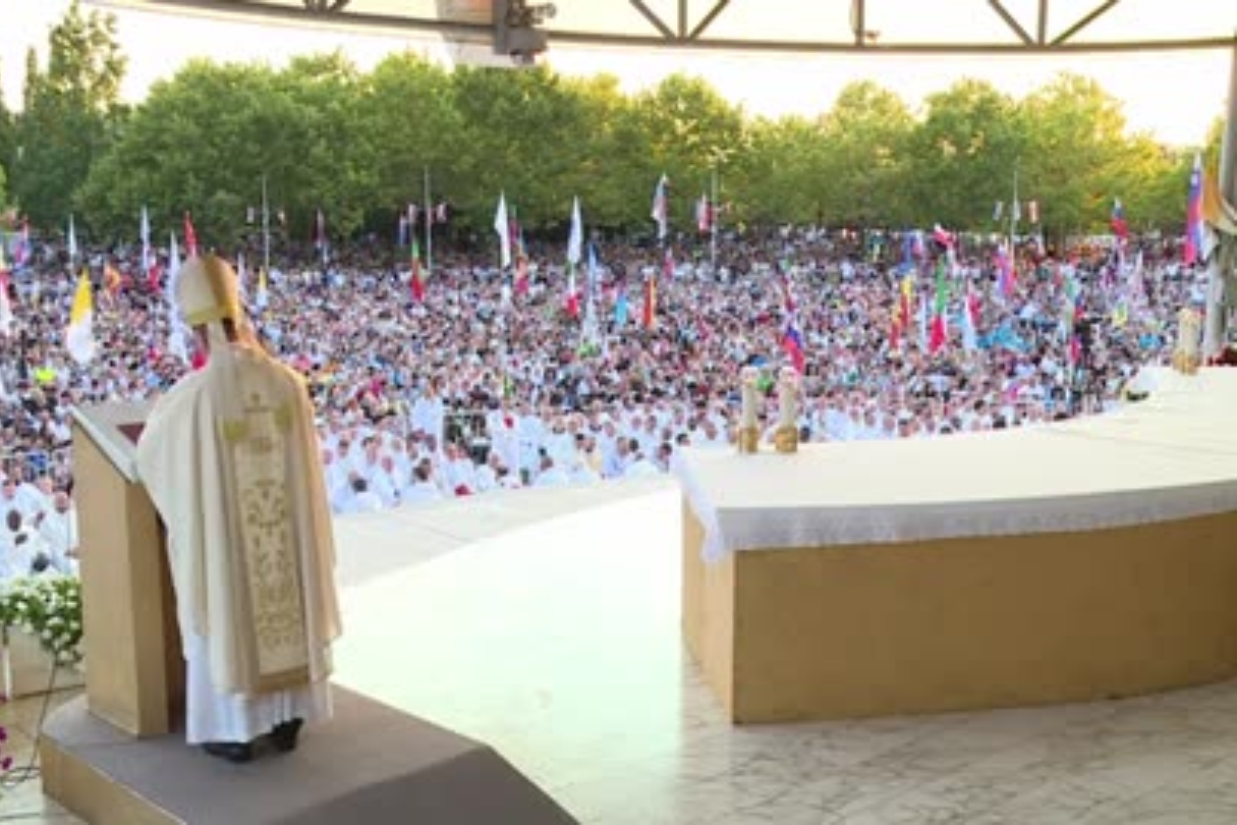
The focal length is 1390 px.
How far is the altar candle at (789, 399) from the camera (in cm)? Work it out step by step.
Endpoints: (790, 366), (788, 426)
Actual size ≈ 23.3 cm
Size in pixels = √((790 - 788)² + (426 - 366)²) = 60 px
Depth = focal length · actual size / size in pixels = 1390 · 23.3 / 60 = 539.8 cm
